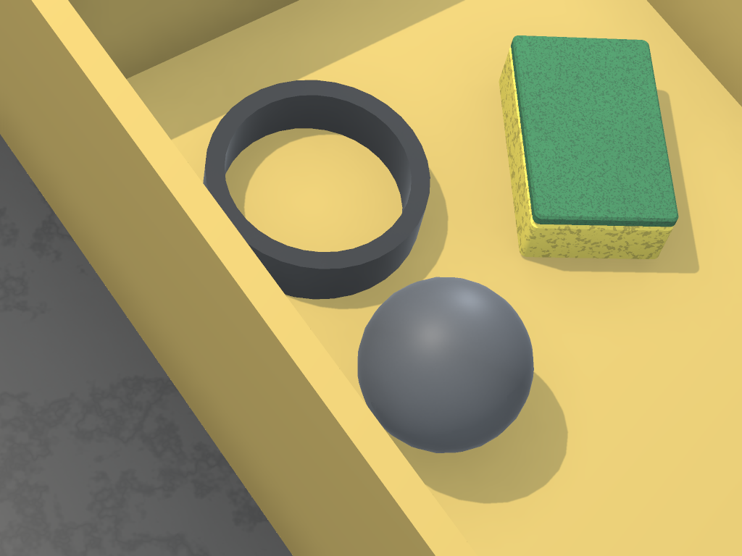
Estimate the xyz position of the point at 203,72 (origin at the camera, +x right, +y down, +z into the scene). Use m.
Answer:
(-0.072, -0.088, 0.809)

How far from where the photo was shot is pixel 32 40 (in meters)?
0.689

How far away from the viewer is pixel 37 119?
0.729 metres

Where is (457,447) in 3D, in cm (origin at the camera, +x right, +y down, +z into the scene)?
(3.2, 6.3, 70.0)

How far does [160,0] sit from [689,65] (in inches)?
9.56

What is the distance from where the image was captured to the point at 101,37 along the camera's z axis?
76.5 centimetres

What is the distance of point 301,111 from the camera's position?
0.790 m

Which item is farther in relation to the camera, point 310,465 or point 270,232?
point 270,232

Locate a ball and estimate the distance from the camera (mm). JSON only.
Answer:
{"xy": [445, 365], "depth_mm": 681}

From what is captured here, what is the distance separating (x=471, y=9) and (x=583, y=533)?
0.254 meters

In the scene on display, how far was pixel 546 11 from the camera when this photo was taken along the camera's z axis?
0.853 meters

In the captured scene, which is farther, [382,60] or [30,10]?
[382,60]

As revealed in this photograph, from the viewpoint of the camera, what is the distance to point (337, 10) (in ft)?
2.743

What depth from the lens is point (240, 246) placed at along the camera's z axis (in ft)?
2.067

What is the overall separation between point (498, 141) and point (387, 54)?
64mm

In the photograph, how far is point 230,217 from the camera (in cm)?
74.5

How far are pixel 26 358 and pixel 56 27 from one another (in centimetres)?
13.9
